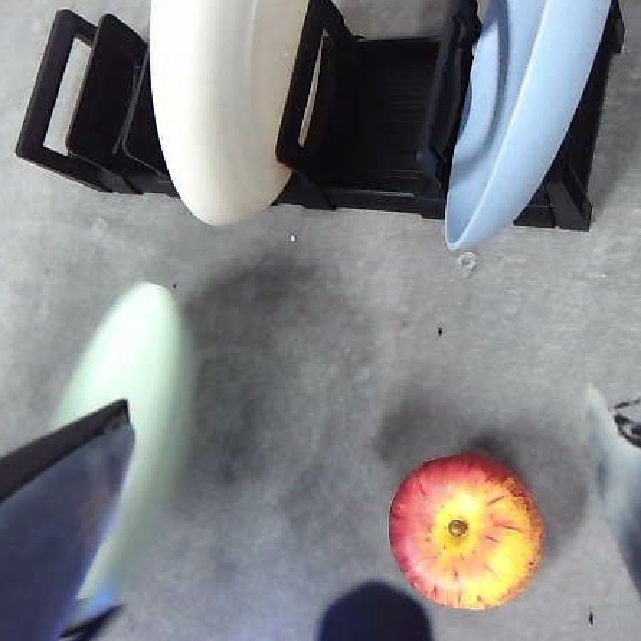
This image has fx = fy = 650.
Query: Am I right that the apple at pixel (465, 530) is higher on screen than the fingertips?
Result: no
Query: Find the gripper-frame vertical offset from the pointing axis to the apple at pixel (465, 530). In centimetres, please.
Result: down: 13.6
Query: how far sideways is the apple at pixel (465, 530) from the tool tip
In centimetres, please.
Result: right: 4.6
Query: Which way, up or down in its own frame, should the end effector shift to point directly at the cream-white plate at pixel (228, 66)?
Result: up
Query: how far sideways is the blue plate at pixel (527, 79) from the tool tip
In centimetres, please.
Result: right: 5.3
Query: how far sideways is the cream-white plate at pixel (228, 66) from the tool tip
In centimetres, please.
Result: left: 5.9
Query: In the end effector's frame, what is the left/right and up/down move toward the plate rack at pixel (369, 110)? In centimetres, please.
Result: right: 0.3; up: 3.0
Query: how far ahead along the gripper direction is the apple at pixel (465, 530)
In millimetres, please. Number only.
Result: 122
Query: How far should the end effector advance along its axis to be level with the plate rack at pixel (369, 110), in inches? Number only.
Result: 13.1
